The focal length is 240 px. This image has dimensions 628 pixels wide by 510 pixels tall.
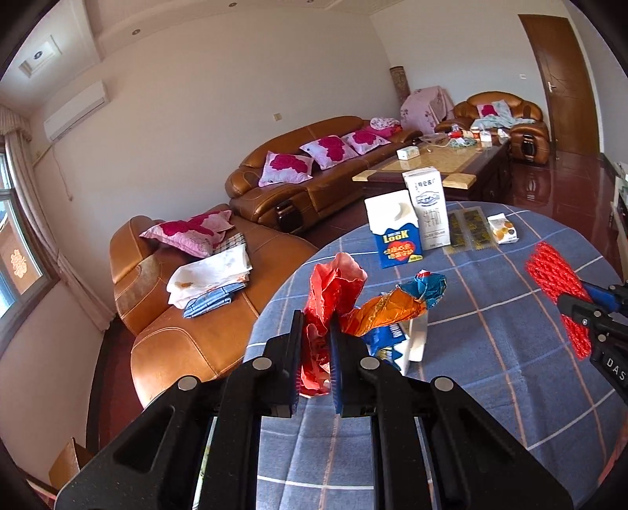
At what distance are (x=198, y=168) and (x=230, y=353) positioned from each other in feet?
7.290

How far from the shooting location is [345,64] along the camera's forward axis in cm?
284.9

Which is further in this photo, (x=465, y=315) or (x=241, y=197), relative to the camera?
(x=241, y=197)

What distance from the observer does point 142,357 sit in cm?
75.7

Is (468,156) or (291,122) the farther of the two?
(291,122)

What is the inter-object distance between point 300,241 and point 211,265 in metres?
0.453

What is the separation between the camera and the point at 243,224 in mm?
1769

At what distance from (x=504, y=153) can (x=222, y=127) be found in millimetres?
2774

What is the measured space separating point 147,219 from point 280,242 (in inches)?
47.96

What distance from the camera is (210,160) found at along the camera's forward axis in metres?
2.335

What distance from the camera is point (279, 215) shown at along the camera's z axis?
1.885 meters

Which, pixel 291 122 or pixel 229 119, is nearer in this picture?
pixel 229 119

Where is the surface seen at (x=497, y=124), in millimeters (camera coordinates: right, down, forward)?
(2162, -1581, 1913)

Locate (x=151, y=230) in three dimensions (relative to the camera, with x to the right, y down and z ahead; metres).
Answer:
(-1.011, -0.167, 1.254)

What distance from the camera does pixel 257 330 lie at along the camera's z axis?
14.26 inches

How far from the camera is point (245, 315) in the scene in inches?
33.36

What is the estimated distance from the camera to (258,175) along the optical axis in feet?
7.534

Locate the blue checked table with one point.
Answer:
(491, 373)
